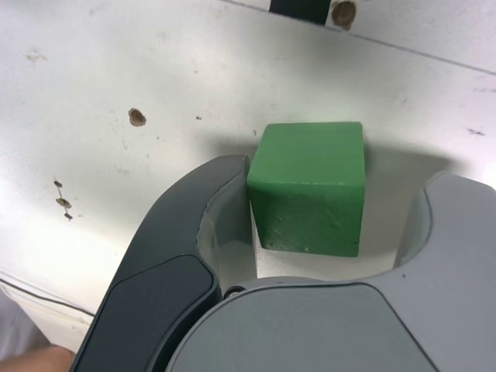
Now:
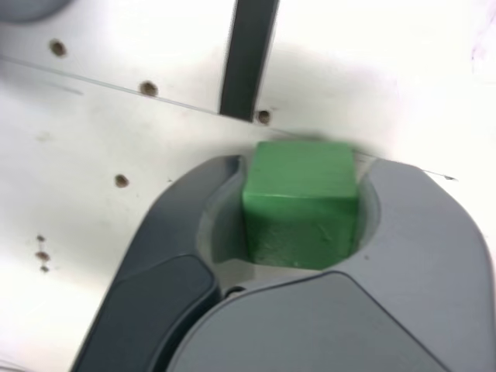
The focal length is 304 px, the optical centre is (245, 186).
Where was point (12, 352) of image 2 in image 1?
[55, 288]
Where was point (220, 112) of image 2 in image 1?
[271, 11]
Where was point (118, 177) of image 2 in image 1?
[132, 113]
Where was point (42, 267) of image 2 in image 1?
[65, 214]
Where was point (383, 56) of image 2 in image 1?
out of view
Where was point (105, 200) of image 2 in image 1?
[119, 142]
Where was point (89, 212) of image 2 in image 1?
[104, 157]
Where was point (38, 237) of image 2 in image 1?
[55, 182]
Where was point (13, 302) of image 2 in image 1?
[45, 245]
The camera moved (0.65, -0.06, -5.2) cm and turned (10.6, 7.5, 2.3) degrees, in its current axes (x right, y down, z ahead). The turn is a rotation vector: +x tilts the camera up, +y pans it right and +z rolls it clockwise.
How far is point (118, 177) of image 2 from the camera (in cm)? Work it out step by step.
Match in image 1: (132, 113)
Lens distortion: small
With the camera's turn undone = (132, 113) rotated by (-10.6, -7.5, -2.3) degrees = (86, 174)
Parallax in x = 86 - 118 = -32 px
Pixels from centre = 86 - 245 = -159 px
Depth = (focal length * move right - pixels from centre * move ahead) / parallax = (304 * 0.65 - (-159) * (-5.2)) / (-32) = (197.6 - 826.8) / (-32) = -629.2 / (-32) = 19.7 cm
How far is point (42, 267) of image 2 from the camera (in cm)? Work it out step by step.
Match in image 1: (65, 214)
Lens distortion: small
With the camera's turn undone = (65, 214) rotated by (-10.6, -7.5, -2.3) degrees = (0, 287)
Parallax in x = 0 - 42 = -42 px
Pixels from centre = 0 - 245 = -245 px
Depth = (focal length * move right - pixels from centre * move ahead) / parallax = (304 * 0.65 - (-245) * (-5.2)) / (-42) = (197.6 - 1274) / (-42) = -1076.4 / (-42) = 25.6 cm
